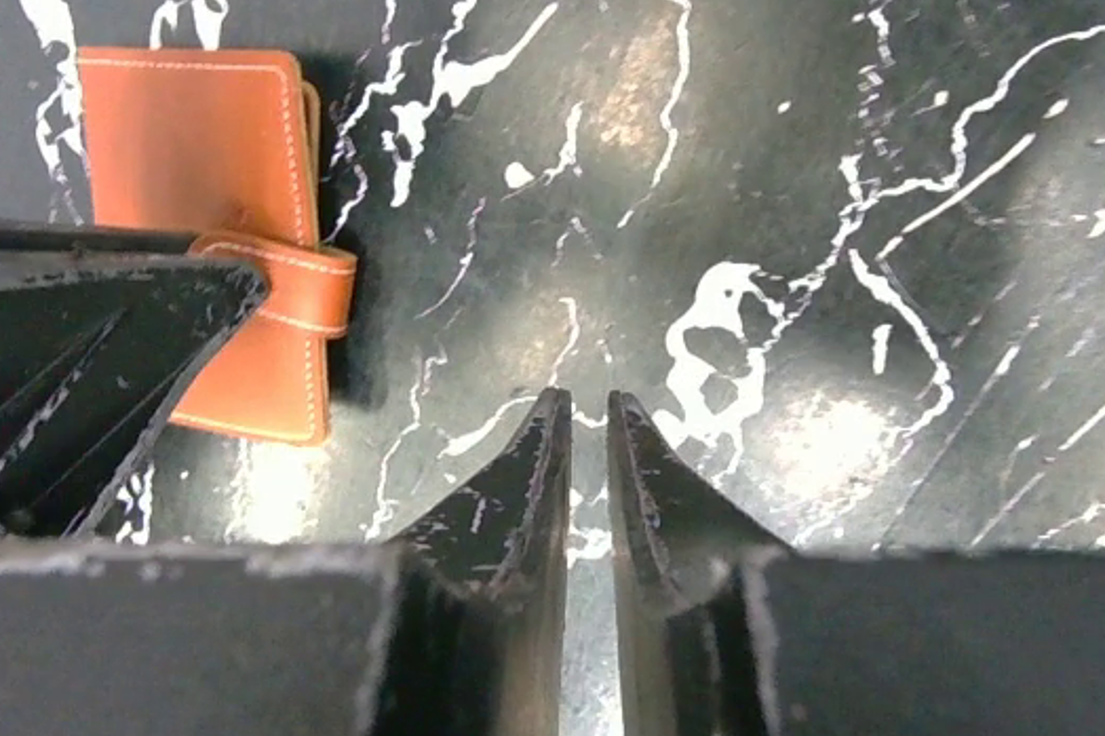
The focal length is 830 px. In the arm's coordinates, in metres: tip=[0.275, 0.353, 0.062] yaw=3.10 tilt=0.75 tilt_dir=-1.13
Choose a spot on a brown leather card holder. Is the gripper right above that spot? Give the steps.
Brown leather card holder: pixel (201, 136)
Where the gripper would land: (675, 348)
Gap right in the image: about -0.119 m
Gap up in the image: about 0.049 m
Image right, in the arm's axes = (cos(yaw), sin(yaw)) = (cos(3.10), sin(3.10)) = (-0.999, 0.042)
Image up, in the arm's axes = (-sin(yaw), cos(yaw)) = (-0.042, -0.999)
Move = gap right * image right + gap up * image up = -0.119 * (-0.999, 0.042) + 0.049 * (-0.042, -0.999) = (0.117, -0.054) m
Goal = tip + move = (0.275, 0.353) + (0.117, -0.054) = (0.392, 0.299) m
Length of the move = sqrt(0.117^2 + (-0.054)^2) = 0.129 m
Lined up (within 0.02 m)? 0.129 >= 0.02, so no
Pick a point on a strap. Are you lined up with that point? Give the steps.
Strap: pixel (308, 277)
Where the gripper would land: (675, 348)
Gap right in the image: about -0.093 m
Gap up in the image: about 0.014 m
Image right, in the arm's axes = (cos(yaw), sin(yaw)) = (cos(3.10), sin(3.10)) = (-0.999, 0.042)
Image up, in the arm's axes = (-sin(yaw), cos(yaw)) = (-0.042, -0.999)
Move = gap right * image right + gap up * image up = -0.093 * (-0.999, 0.042) + 0.014 * (-0.042, -0.999) = (0.092, -0.018) m
Goal = tip + move = (0.275, 0.353) + (0.092, -0.018) = (0.367, 0.335) m
Length of the move = sqrt(0.092^2 + (-0.018)^2) = 0.094 m
Lined up (within 0.02 m)? 0.094 >= 0.02, so no
